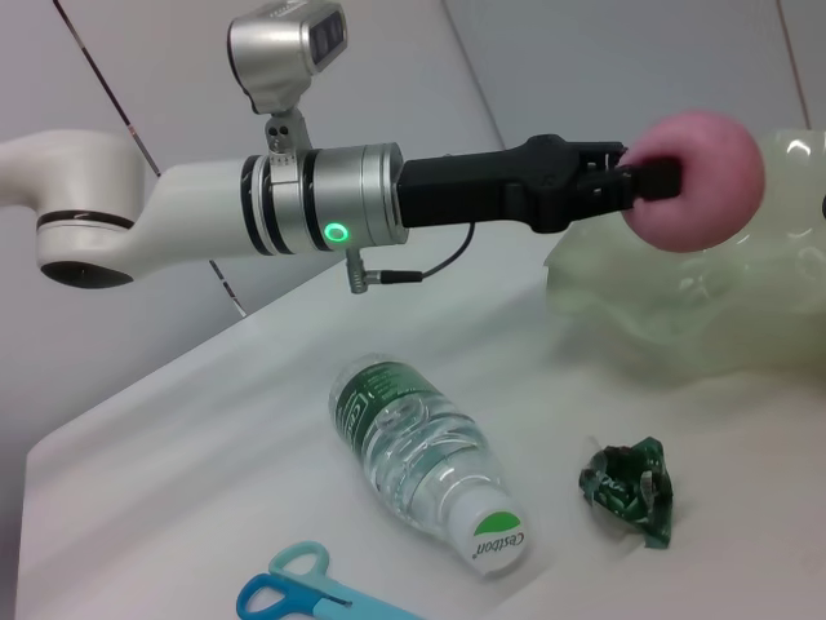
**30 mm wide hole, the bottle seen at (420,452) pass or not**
no

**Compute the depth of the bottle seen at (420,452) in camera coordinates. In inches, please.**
14.2 in

